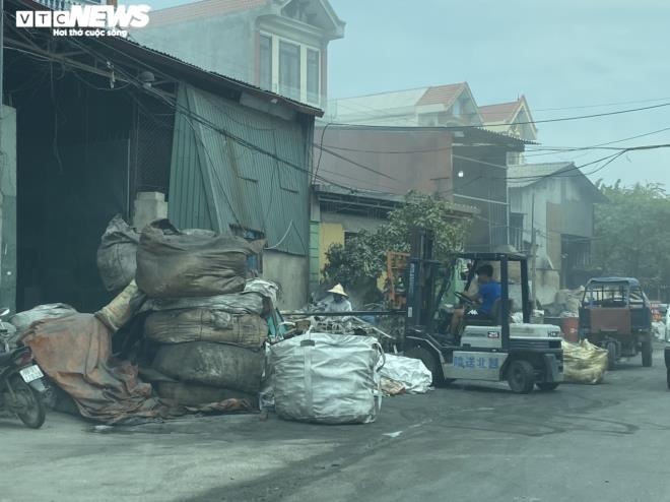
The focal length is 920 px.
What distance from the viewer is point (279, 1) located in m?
40.0

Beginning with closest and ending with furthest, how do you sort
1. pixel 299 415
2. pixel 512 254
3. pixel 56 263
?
1. pixel 299 415
2. pixel 512 254
3. pixel 56 263

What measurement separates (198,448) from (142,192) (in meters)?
9.73

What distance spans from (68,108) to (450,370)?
9727mm

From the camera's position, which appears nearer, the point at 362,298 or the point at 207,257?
the point at 207,257

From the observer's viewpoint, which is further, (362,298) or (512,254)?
(362,298)

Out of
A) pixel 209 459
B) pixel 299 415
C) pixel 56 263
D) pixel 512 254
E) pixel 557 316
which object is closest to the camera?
pixel 209 459

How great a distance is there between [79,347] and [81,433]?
1.31 meters

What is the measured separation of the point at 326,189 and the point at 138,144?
6.24 meters

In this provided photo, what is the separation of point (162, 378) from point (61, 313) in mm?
2149

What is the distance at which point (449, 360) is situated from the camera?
1566 cm

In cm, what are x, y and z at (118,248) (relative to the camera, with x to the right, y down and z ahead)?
(-319, -4, 1353)

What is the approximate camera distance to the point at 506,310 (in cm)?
1528

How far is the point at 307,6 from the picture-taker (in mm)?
42250

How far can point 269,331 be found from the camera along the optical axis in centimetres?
1378

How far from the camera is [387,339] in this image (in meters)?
17.3

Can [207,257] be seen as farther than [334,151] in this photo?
No

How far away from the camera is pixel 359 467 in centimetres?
816

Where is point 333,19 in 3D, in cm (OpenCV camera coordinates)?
(-7, -1081, 4297)

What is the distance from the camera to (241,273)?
39.6ft

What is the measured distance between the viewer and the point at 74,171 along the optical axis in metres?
19.1

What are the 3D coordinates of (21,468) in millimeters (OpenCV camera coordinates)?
(-2657, 1847, 7789)

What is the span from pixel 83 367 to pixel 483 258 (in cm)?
757
